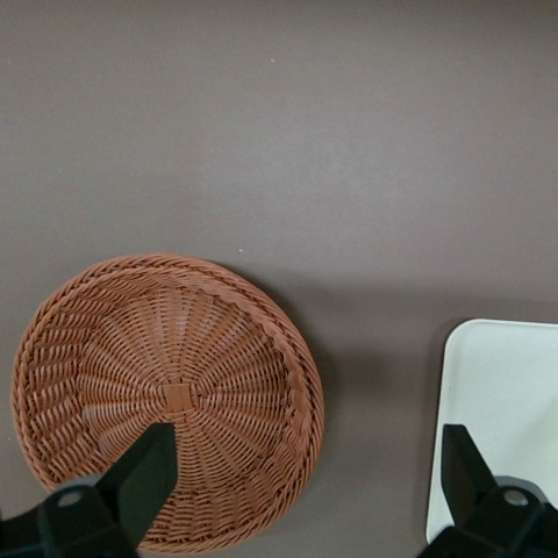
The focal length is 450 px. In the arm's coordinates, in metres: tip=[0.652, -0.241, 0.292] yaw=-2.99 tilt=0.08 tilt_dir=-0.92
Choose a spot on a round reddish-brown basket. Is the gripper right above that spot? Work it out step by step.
Round reddish-brown basket: at (158, 337)
Spot straight below the gripper: (343, 308)
Error right in the picture ≈ -0.184 m
Error up in the picture ≈ -0.027 m
Picture right, in the arm's axes = (cos(yaw), sin(yaw)) = (cos(-2.99), sin(-2.99)) = (-0.989, -0.151)
Picture up, in the arm's axes = (-sin(yaw), cos(yaw)) = (0.151, -0.989)
Move = error right × picture right + error up × picture up = -0.184 × (-0.989, -0.151) + (-0.027) × (0.151, -0.989) = (0.178, 0.054) m
Goal = tip + move = (0.652, -0.241) + (0.178, 0.054) = (0.830, -0.187) m
Length of the move = √(0.178² + 0.054²) = 0.186 m
Lined up (within 0.02 m)? 0.186 ≥ 0.02, so no
